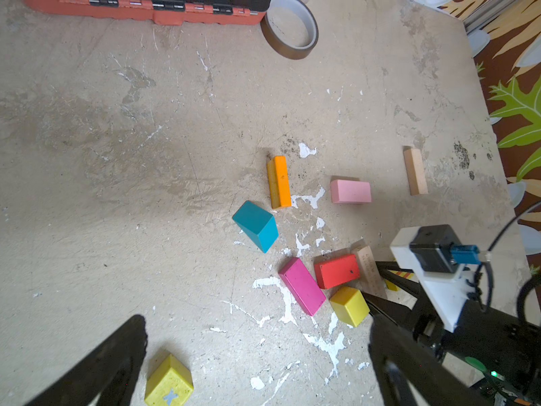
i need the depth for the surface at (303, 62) 35.4 centimetres
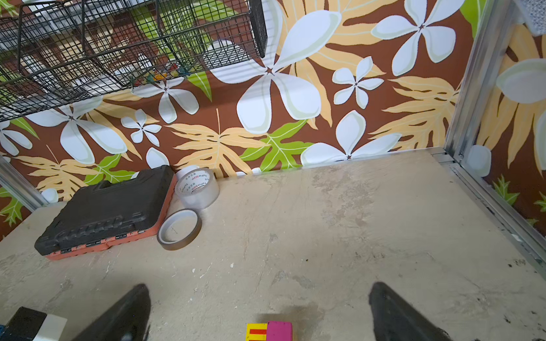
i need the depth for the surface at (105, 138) 55.0 centimetres
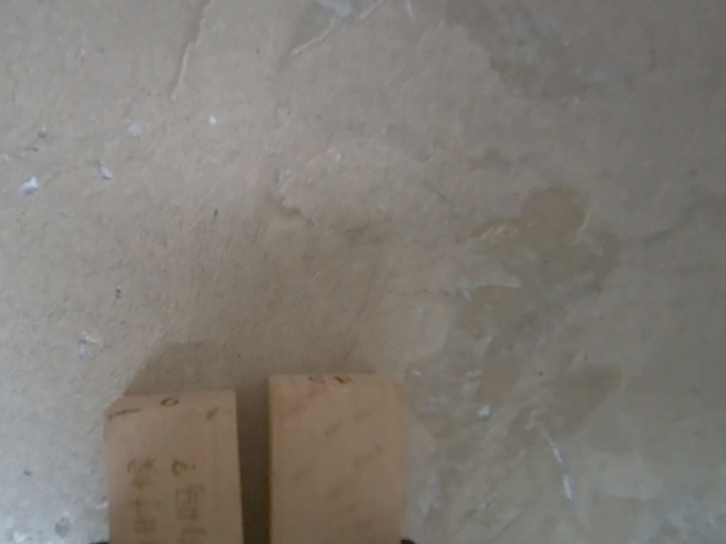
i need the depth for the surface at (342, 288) 10.0 centimetres
